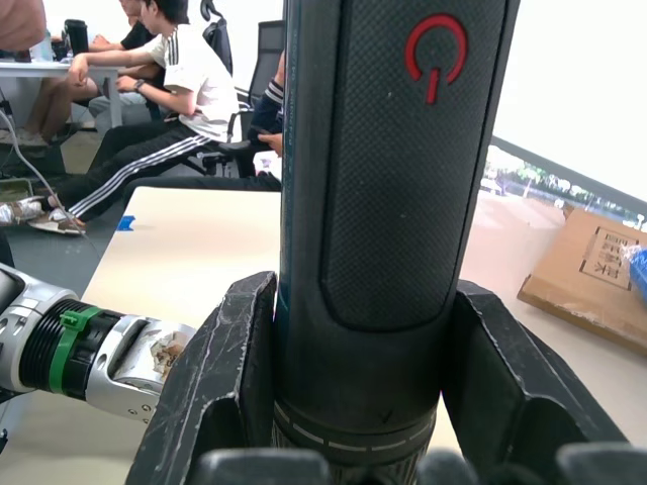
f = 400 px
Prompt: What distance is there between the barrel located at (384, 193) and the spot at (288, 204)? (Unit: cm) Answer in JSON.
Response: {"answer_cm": 1.6}

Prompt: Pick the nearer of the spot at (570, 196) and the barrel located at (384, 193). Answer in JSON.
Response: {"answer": "barrel located at (384, 193)"}

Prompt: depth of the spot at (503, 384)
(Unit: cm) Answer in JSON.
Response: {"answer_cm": 6.1}

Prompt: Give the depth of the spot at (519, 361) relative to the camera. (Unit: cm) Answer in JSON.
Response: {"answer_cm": 6.1}

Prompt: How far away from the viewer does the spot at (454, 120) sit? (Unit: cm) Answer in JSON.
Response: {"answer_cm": 5.9}

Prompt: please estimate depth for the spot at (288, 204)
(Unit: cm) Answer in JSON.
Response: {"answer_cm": 6.6}

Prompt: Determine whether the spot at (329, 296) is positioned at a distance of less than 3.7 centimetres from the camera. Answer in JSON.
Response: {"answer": false}

